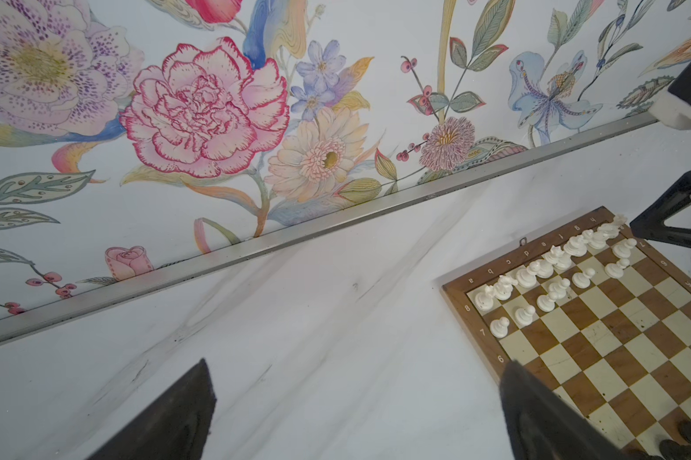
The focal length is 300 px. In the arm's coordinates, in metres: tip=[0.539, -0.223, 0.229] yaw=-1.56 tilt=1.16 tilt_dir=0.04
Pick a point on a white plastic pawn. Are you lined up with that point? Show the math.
White plastic pawn: at (614, 269)
Where the gripper would land if lowered straight down: (368, 443)
Offset right in the image ~ 0.272 m
Offset up in the image ~ 0.138 m
Image right, in the arm's axes = (cos(yaw), sin(yaw)) = (cos(-1.56), sin(-1.56)) = (0.011, -1.000)
Image up, in the arm's axes = (-sin(yaw), cos(yaw)) = (1.000, 0.011)
Move = offset right * image right + offset up * image up = 0.272 * (0.011, -1.000) + 0.138 * (1.000, 0.011) = (0.141, -0.270) m
Goal = tip + move = (0.539, -0.223) + (0.141, -0.270) = (0.680, -0.493) m
Length of the move = sqrt(0.141**2 + (-0.270)**2) = 0.305 m
Lined up (within 0.02 m)? 0.305 >= 0.02, so no
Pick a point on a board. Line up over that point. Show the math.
Board: at (638, 346)
Where the gripper would land if lowered straight down: (368, 443)
Offset right in the image ~ 0.256 m
Offset up in the image ~ 0.064 m
Image right, in the arm's axes = (cos(yaw), sin(yaw)) = (cos(-1.56), sin(-1.56)) = (0.011, -1.000)
Image up, in the arm's axes = (-sin(yaw), cos(yaw)) = (1.000, 0.011)
Move = offset right * image right + offset up * image up = 0.256 * (0.011, -1.000) + 0.064 * (1.000, 0.011) = (0.067, -0.255) m
Goal = tip + move = (0.539, -0.223) + (0.067, -0.255) = (0.606, -0.478) m
Length of the move = sqrt(0.067**2 + (-0.255)**2) = 0.264 m
Already lined up (within 0.02 m)? 0.264 >= 0.02, so no
